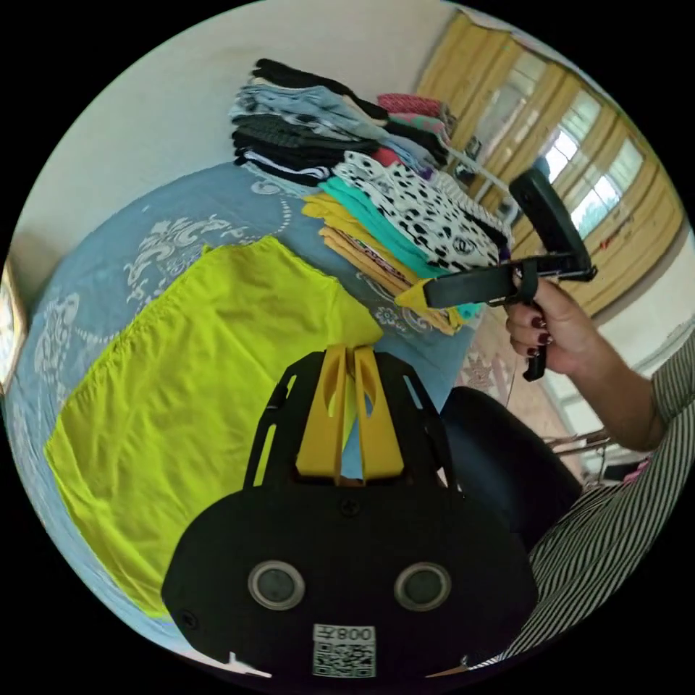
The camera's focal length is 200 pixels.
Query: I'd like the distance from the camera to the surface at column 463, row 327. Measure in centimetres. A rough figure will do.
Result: 43cm.
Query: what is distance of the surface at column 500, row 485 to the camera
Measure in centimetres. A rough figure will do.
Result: 25cm.
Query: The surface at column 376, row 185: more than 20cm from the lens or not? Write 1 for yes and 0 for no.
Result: 1
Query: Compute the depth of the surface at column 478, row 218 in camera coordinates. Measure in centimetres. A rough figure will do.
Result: 46cm.
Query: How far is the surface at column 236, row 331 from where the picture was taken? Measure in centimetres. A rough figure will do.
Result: 28cm.
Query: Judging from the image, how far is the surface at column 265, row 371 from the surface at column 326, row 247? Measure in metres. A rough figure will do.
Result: 0.32m.
